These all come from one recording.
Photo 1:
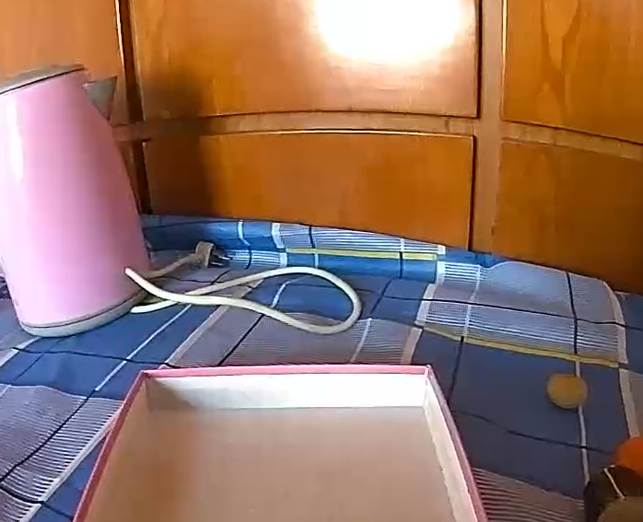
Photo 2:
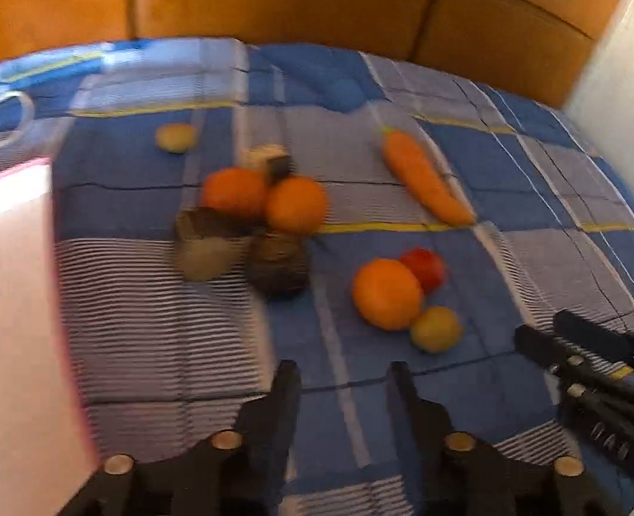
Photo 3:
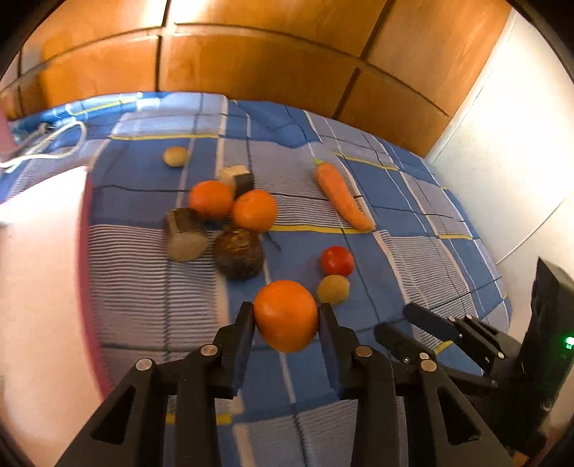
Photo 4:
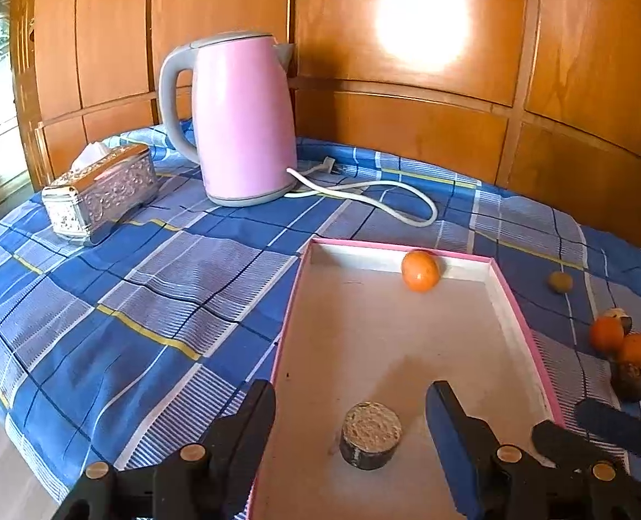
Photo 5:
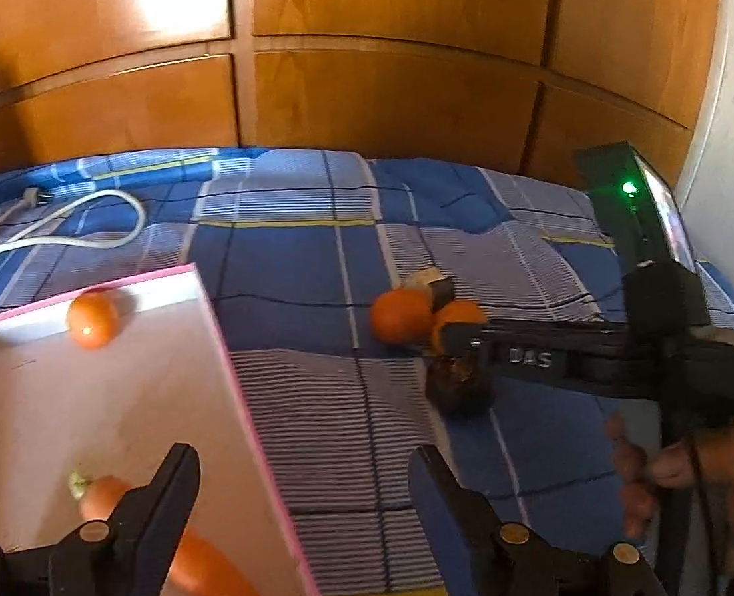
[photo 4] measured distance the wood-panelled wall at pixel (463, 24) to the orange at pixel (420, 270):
0.42 metres
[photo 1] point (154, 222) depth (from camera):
0.66 metres
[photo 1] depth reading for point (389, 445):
0.32 metres
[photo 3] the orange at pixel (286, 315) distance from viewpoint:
0.10 metres
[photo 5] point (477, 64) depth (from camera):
0.46 metres
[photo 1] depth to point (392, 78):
0.56 metres
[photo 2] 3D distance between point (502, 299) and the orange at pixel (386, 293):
0.10 metres
